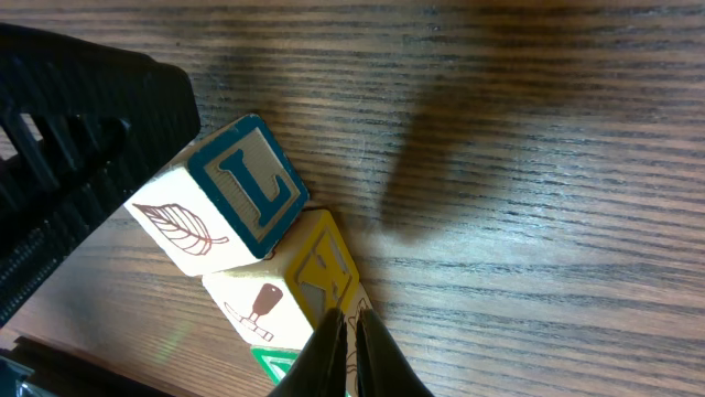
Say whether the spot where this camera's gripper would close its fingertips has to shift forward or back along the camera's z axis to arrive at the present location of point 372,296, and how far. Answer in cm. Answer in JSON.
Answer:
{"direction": "forward", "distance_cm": 3.1}

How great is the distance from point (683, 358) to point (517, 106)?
3.37 inches

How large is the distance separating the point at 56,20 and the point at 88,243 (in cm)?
11.4

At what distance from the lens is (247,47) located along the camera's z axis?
0.290 ft

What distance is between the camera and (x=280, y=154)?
0.099m

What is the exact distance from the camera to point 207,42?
0.092 m

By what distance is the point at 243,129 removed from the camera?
0.089 meters

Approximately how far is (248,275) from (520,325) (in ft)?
0.272

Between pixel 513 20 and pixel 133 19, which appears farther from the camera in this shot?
pixel 133 19

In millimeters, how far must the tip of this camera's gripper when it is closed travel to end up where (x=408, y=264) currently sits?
28

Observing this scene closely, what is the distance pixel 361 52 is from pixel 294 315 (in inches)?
2.63

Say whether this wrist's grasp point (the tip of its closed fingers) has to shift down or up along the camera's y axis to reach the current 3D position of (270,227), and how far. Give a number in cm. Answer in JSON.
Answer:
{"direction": "up", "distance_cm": 2.7}

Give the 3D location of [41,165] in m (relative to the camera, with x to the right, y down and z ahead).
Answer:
(-0.051, -0.005, 0.058)

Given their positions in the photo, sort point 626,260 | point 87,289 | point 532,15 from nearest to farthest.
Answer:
point 532,15
point 626,260
point 87,289

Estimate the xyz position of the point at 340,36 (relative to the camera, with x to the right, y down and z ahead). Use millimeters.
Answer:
(-2, -36, 79)

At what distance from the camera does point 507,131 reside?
78 mm

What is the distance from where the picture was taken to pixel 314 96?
3.53 inches

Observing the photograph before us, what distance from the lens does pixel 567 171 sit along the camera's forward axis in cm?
7.9

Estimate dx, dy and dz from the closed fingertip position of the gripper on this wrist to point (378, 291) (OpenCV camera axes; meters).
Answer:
(0.010, -0.002, 0.028)

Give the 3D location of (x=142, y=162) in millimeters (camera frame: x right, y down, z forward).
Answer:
(-41, -7, 70)

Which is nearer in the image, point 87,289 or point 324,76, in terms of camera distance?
point 324,76

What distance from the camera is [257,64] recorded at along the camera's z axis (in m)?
0.090

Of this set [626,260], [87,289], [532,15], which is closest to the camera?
[532,15]

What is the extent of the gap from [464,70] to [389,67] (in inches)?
0.63

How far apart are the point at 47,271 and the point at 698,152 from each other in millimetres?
121

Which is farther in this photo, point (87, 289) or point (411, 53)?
point (87, 289)

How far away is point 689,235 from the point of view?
0.077 meters
